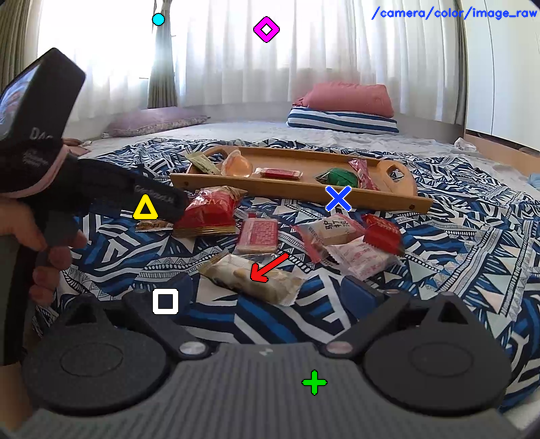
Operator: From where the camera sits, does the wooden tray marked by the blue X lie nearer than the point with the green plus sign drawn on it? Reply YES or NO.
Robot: NO.
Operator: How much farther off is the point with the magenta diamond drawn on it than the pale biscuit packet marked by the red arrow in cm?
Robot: 130.8cm.
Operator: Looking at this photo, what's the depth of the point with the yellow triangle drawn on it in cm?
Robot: 15.3cm.
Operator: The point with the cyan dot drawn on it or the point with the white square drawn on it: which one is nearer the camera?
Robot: The point with the white square drawn on it.
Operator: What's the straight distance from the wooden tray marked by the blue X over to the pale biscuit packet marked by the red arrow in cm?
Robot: 19.5cm.
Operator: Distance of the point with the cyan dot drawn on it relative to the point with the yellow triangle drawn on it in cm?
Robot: 210.9cm.
